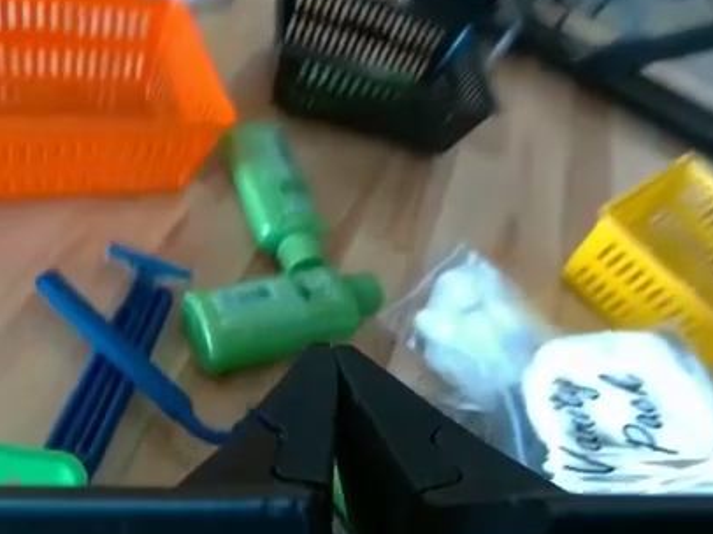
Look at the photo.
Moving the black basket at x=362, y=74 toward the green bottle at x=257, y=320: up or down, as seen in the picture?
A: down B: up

A

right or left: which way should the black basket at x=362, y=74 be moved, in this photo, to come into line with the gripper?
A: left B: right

A

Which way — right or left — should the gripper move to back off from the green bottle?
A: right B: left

A

